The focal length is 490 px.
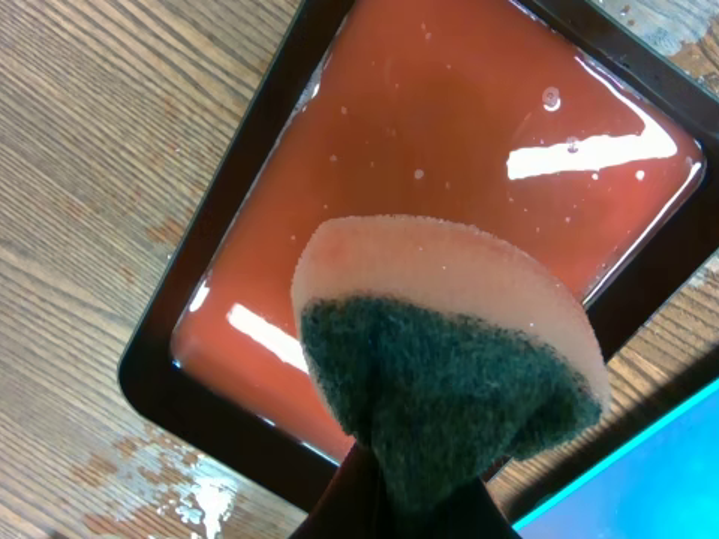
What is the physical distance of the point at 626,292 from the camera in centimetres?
21.5

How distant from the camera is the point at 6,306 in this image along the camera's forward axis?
30.8 centimetres

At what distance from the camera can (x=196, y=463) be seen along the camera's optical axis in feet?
1.06

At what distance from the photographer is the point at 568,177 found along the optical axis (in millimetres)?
217

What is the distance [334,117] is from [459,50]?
0.06 meters

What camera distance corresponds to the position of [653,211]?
0.701 ft

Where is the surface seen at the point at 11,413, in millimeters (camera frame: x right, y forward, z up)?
(-225, 336, -94)

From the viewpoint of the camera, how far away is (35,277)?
0.30 meters

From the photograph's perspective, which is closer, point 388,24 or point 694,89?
point 694,89

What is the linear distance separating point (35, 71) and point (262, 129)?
0.13 m

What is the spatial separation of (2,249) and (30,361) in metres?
0.07

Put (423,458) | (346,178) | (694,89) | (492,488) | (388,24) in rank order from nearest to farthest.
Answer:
1. (423,458)
2. (694,89)
3. (388,24)
4. (346,178)
5. (492,488)

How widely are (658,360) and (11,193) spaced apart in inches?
14.14

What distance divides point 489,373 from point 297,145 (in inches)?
7.44

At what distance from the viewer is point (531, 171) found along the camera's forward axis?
219 mm

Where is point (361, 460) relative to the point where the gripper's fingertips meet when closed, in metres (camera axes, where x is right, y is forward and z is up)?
(-0.008, -0.021, 0.005)

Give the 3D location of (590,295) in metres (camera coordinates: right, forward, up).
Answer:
(0.116, 0.233, -0.013)

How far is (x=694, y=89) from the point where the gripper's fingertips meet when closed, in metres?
0.17

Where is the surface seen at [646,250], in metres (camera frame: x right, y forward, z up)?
(0.135, 0.217, 0.009)

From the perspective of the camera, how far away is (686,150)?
0.664 feet

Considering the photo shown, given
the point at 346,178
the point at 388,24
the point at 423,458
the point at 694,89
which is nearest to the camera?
the point at 423,458

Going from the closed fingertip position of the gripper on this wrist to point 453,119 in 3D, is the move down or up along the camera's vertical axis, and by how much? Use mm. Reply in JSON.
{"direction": "up", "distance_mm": 103}

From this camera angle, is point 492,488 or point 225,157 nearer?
point 225,157

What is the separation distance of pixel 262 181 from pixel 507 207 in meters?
0.12

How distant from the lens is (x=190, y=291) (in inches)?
10.49

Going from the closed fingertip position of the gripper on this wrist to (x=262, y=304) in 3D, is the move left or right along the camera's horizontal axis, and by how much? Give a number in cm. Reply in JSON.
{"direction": "left", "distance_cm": 6.0}

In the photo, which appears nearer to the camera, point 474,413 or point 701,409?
point 474,413
